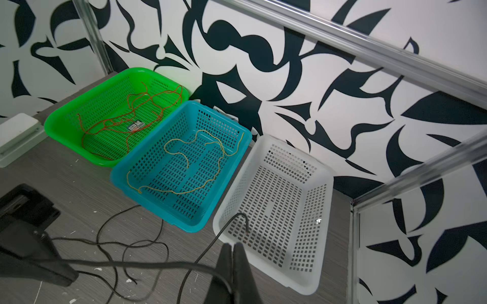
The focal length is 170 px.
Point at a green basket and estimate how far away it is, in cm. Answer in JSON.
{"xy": [102, 103], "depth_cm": 57.9}
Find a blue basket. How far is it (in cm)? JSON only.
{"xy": [158, 170], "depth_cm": 53.4}
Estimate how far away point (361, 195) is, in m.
0.636
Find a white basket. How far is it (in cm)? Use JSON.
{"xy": [281, 189], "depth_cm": 58.8}
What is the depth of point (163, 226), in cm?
46.5
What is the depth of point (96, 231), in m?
0.432
